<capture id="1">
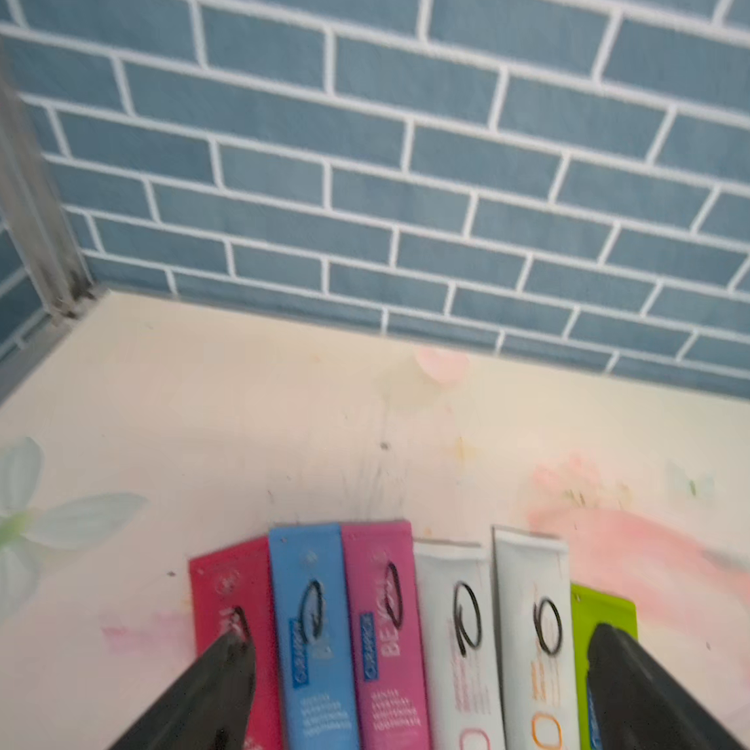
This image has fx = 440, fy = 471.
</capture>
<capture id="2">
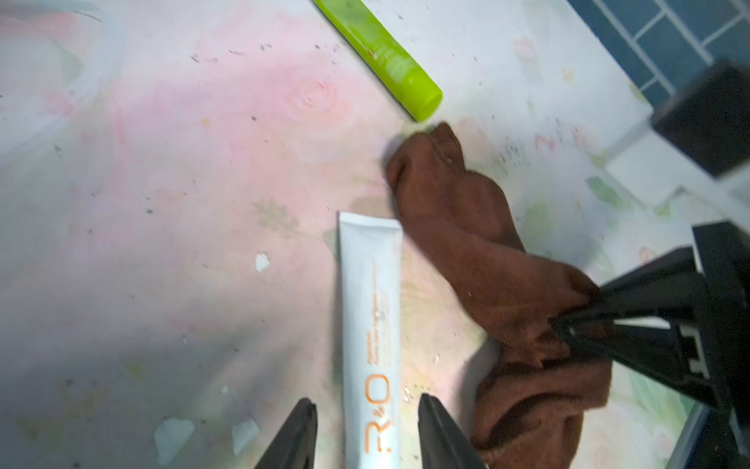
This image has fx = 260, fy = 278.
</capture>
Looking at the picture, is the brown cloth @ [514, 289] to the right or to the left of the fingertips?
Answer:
right
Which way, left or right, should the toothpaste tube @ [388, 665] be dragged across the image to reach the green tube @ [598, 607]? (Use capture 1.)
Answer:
right
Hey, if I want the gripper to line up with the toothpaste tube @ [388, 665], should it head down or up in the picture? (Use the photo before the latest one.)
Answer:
down
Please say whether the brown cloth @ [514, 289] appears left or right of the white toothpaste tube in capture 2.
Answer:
right
